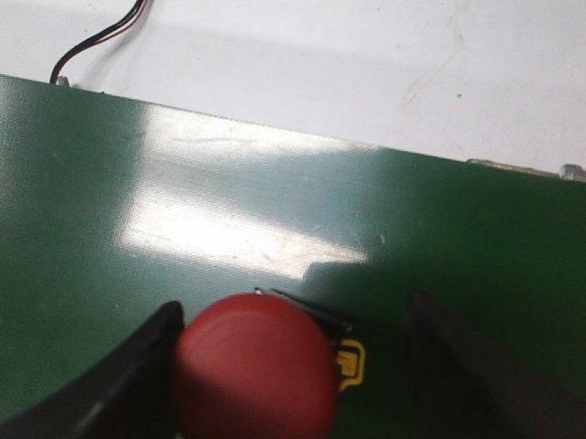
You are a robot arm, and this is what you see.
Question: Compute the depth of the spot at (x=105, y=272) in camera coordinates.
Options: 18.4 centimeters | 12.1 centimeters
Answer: 18.4 centimeters

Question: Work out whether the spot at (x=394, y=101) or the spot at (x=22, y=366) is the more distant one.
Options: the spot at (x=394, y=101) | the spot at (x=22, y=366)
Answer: the spot at (x=394, y=101)

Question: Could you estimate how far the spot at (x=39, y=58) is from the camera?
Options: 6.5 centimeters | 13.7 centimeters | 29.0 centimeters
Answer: 29.0 centimeters

